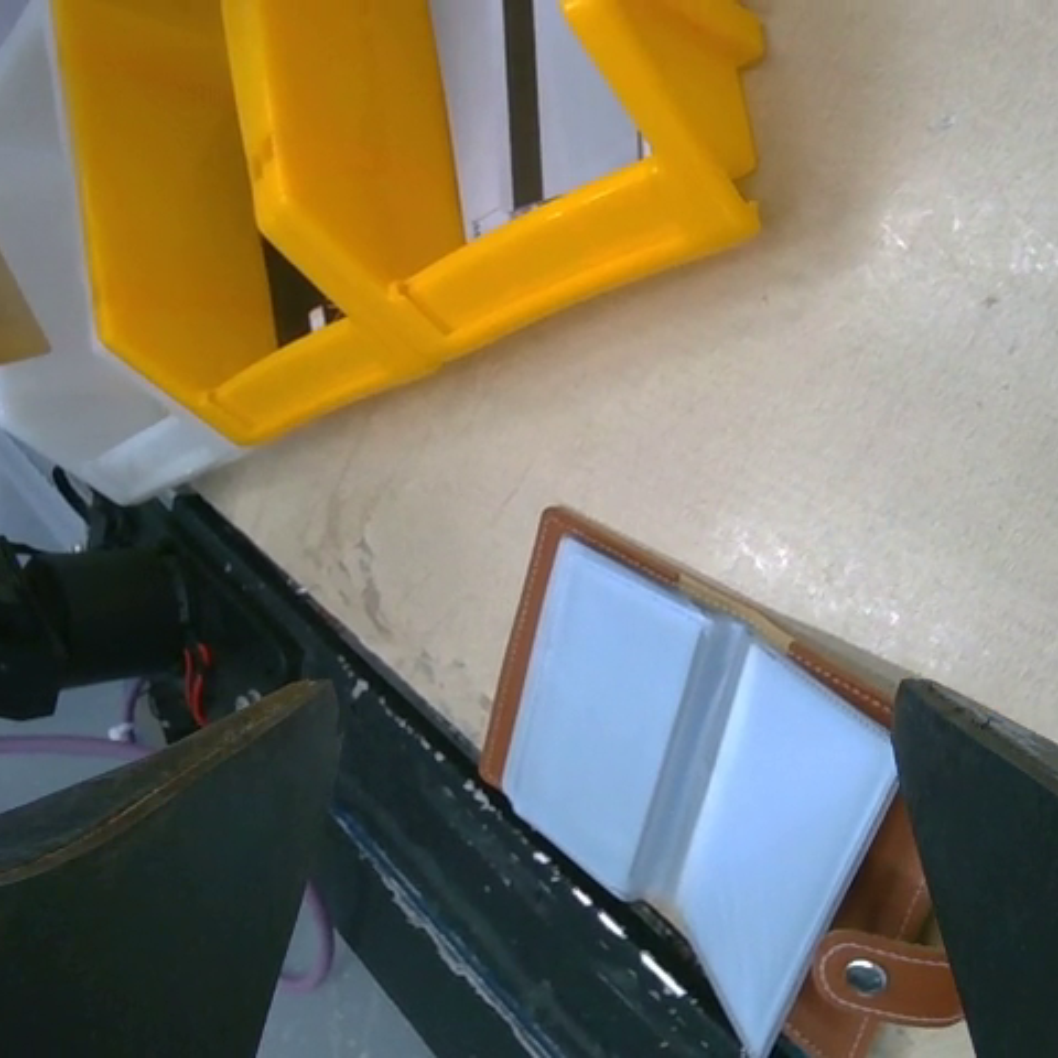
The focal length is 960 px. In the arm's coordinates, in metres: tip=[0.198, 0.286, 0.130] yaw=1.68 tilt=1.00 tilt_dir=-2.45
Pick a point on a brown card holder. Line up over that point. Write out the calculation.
Brown card holder: at (854, 1001)
Spot straight below the gripper: (925, 634)
Gap right in the image ~ -0.005 m
Gap up in the image ~ -0.085 m
Image right, in the arm's axes = (cos(yaw), sin(yaw)) = (cos(1.68), sin(1.68)) = (-0.109, 0.994)
Image up, in the arm's axes = (-sin(yaw), cos(yaw)) = (-0.994, -0.109)
Move = gap right * image right + gap up * image up = -0.005 * (-0.109, 0.994) + (-0.085) * (-0.994, -0.109) = (0.085, 0.004) m
Target = tip + move = (0.198, 0.286) + (0.085, 0.004) = (0.283, 0.290) m
Length of the move = sqrt(0.085**2 + 0.004**2) = 0.085 m
Lined up before the move (within 0.02 m)? 0.085 >= 0.02, so no
